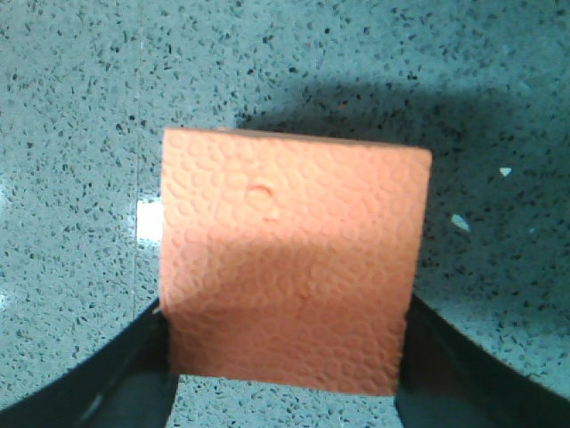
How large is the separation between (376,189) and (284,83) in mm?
80

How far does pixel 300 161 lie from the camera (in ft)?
0.302

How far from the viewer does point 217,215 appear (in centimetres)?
9.5

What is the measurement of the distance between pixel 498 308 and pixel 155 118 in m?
0.144

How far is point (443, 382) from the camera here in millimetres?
72

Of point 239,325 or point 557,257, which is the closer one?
point 239,325

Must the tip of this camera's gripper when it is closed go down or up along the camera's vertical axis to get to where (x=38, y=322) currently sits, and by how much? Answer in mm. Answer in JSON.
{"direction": "down", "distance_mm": 21}

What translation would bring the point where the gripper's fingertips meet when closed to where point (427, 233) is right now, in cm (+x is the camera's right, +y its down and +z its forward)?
(4.9, -2.1, 4.0)

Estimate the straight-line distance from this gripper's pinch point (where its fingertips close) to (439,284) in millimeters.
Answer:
68

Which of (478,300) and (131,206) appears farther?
(131,206)

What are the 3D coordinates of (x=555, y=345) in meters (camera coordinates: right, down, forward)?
(0.095, 0.049, 0.154)

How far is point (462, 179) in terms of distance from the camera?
0.152 metres

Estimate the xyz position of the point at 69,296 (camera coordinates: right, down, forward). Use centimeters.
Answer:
(-9.2, 4.0, 19.2)

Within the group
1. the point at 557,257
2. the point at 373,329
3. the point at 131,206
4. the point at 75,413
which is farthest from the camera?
the point at 131,206

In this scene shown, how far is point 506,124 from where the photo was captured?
14.6 cm

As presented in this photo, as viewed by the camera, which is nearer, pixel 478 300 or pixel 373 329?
pixel 373 329

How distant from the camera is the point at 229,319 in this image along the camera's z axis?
9.8 centimetres

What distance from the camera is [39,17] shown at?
6.85 inches

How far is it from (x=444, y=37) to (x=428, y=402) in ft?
0.395

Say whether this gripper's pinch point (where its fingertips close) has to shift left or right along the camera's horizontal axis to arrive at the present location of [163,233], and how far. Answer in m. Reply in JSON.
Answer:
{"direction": "left", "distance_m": 0.029}

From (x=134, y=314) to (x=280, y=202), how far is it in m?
0.122

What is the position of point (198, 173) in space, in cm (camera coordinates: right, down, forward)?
(-1.8, -0.7, 9.5)

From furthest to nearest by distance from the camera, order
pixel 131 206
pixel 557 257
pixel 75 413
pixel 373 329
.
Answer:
pixel 131 206
pixel 557 257
pixel 373 329
pixel 75 413

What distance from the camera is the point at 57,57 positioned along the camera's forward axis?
175 mm

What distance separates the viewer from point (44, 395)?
7.0cm

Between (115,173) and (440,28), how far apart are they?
132 mm

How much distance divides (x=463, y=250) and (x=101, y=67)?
0.498 ft
